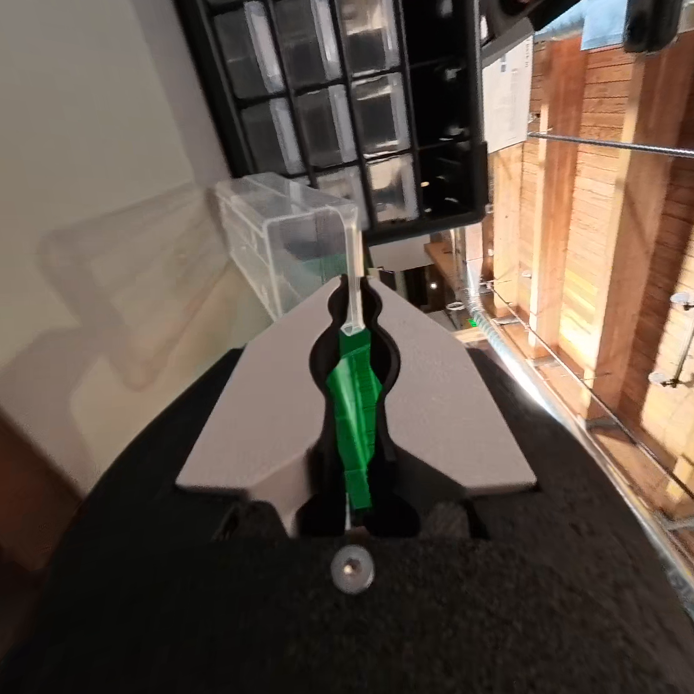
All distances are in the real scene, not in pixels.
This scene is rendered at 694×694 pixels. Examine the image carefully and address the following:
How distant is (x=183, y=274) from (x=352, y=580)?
0.168 m

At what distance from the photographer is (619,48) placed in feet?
9.643

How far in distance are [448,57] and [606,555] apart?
343mm

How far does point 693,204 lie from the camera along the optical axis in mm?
2713

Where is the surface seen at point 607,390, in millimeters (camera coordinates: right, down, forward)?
(3009, 480, 4173)

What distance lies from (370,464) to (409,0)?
0.438 metres

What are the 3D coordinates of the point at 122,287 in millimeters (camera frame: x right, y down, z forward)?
(-81, -22, 135)

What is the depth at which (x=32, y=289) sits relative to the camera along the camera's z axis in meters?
0.098

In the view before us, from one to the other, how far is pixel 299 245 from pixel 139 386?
7.9 cm

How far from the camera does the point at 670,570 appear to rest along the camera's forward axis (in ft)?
9.679

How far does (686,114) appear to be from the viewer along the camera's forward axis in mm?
2558

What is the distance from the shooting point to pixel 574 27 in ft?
7.749

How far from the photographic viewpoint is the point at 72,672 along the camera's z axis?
0.045 metres

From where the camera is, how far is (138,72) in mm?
175

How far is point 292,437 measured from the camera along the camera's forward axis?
2.92 inches

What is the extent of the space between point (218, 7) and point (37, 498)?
321 mm

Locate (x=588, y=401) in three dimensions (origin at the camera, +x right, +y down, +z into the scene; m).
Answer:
(2.815, 0.620, 4.223)

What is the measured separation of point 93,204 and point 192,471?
0.110m
